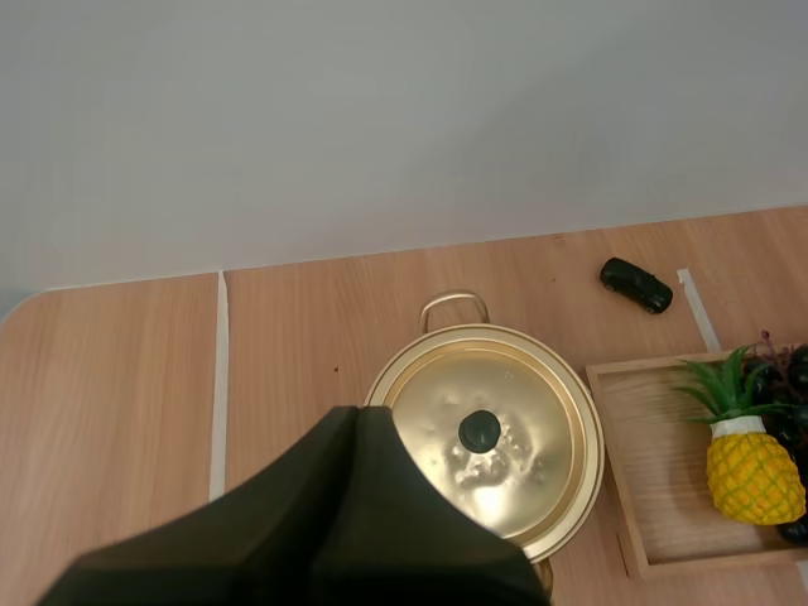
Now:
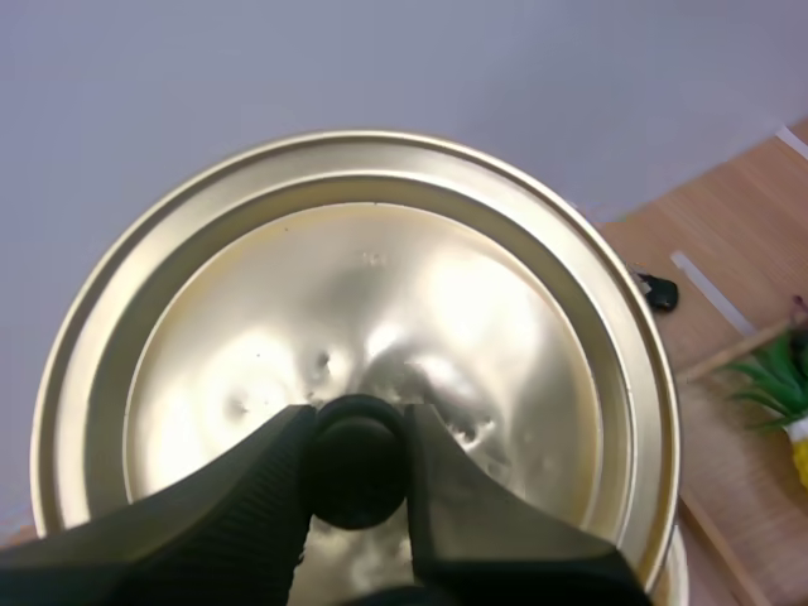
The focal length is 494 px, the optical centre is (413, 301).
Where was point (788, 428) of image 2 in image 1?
[714, 426]
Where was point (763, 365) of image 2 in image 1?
[714, 371]
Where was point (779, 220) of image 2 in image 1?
[780, 273]
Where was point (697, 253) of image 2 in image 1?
[700, 274]
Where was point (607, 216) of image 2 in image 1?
[637, 217]
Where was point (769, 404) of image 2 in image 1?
[707, 404]
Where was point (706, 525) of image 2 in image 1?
[619, 477]
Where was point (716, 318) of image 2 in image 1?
[693, 331]
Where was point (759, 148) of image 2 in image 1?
[789, 209]
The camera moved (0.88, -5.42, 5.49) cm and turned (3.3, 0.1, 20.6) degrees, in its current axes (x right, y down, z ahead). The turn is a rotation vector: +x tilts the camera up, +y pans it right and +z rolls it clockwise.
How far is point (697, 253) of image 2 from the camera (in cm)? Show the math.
Match in image 1: (700, 274)
Lens distortion: small
Without the rotation = (700, 274) rotated by (-3.3, -0.1, -20.6) degrees = (674, 204)
Parallax in y = 204 - 253 = -49 px
Pixels from centre = 204 - 301 = -97 px
Depth = (focal length × move down - pixels from centre × move ahead) / parallax = (494 × (-5.42) - (-97) × 5.49) / (-49) = (-2677.48 - (-532.53)) / (-49) = -2144.95 / (-49) = 43.8 cm
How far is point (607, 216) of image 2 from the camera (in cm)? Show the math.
Match in image 1: (637, 217)
Lens distortion: small
Without the rotation = (637, 217) rotated by (-3.3, -0.1, -20.6) degrees = (595, 173)
Parallax in y = 173 - 216 = -43 px
Pixels from centre = 173 - 301 = -128 px
Depth = (focal length × move down - pixels from centre × move ahead) / parallax = (494 × (-5.42) - (-128) × 5.49) / (-43) = (-2677.48 - (-702.72)) / (-43) = -1974.76 / (-43) = 45.9 cm
